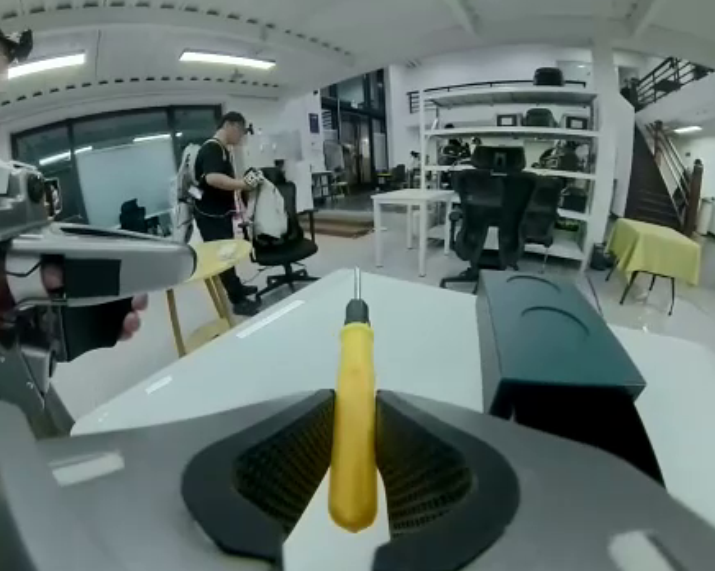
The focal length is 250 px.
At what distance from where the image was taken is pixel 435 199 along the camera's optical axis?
7.359ft

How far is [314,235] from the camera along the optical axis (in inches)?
84.93

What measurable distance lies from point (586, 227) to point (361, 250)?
2786 millimetres

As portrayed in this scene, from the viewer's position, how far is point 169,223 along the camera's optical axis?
3589 millimetres

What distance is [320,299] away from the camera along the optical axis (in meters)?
0.480

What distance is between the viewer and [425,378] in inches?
11.30

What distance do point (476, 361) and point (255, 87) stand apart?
5.462 meters

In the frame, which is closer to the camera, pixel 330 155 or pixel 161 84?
pixel 161 84

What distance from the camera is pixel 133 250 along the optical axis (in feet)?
0.343

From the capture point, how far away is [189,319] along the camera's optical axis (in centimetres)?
203.6

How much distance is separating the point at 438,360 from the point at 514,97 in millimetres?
3230

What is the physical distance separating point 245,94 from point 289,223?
11.593ft

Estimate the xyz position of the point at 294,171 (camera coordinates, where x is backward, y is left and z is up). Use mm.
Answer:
(-4632, 1284, 2300)

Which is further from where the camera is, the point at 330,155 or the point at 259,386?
the point at 330,155

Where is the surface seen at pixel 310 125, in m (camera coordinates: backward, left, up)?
(-4.819, 1.044, 3.532)

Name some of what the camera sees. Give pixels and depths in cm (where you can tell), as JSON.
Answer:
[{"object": "person", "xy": [222, 192]}, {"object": "dark teal container", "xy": [558, 332], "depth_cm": 22.5}, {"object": "yellow-handled screwdriver", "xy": [355, 356]}]

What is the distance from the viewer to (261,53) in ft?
8.312

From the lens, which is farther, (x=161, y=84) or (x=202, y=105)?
(x=202, y=105)
